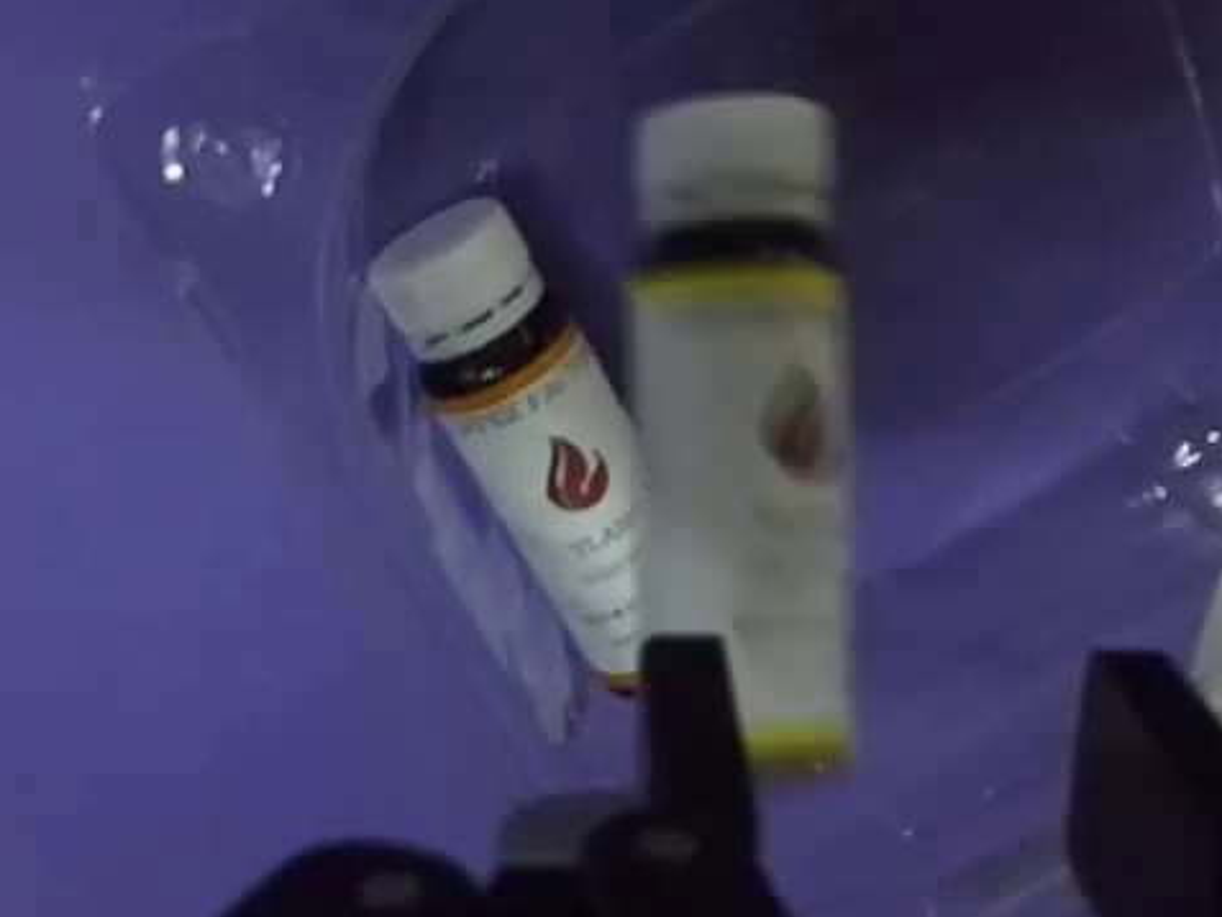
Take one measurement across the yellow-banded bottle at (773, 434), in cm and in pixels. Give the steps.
Real size ≈ 2.7 cm
Opposite edges: (639, 434), (849, 434)
Size in the image = 849 - 639 = 210 px
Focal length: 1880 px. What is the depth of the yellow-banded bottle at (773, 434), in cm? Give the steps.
Distance = focal length × real size / size in the image = 1880 × 2.7 / 210 = 24.2 cm
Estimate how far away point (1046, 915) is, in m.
0.35
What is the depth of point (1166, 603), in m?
0.33
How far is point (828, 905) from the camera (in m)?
0.34
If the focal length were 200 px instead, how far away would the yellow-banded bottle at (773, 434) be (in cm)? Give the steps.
Distance = focal length × real size / size in the image = 200 × 2.7 / 210 = 2.6 cm
